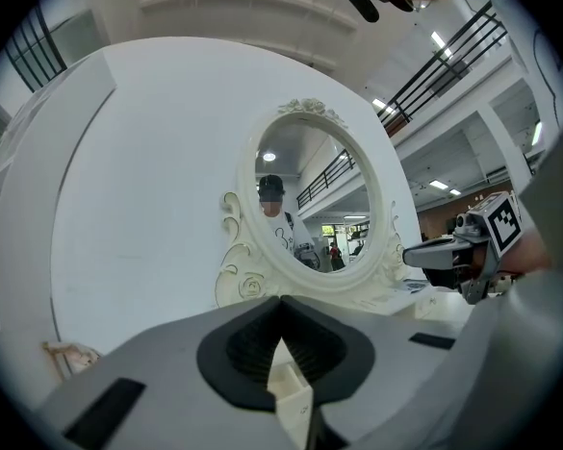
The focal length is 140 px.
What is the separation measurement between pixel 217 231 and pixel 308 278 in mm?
249

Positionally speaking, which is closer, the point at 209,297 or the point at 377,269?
the point at 209,297

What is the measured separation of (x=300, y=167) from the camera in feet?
1.554

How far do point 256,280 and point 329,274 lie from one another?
190mm

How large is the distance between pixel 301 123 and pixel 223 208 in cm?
45.8

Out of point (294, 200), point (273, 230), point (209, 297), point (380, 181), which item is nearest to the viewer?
point (209, 297)

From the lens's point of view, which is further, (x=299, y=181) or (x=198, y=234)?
(x=299, y=181)

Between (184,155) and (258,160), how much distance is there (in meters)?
0.219

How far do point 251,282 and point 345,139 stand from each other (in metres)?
0.631

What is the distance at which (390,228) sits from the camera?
0.465m

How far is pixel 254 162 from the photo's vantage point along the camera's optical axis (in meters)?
0.371

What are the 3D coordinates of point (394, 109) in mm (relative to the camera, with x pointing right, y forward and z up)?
(2411, 2108, 2454)

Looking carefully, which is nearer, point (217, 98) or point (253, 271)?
point (253, 271)

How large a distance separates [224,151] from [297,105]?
1.122 feet

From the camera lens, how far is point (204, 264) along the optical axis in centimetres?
30.6

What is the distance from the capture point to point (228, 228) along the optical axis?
332 mm

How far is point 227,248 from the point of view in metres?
0.319

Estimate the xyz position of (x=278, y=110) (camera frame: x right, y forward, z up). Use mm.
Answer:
(-9, 432, 409)

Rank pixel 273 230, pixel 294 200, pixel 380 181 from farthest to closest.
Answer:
pixel 380 181 > pixel 294 200 > pixel 273 230

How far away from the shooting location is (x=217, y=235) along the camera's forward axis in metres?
0.326

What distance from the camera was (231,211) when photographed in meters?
0.335

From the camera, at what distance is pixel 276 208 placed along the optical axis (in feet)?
1.321

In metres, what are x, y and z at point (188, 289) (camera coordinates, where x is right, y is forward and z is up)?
(-0.215, 0.285, -0.152)
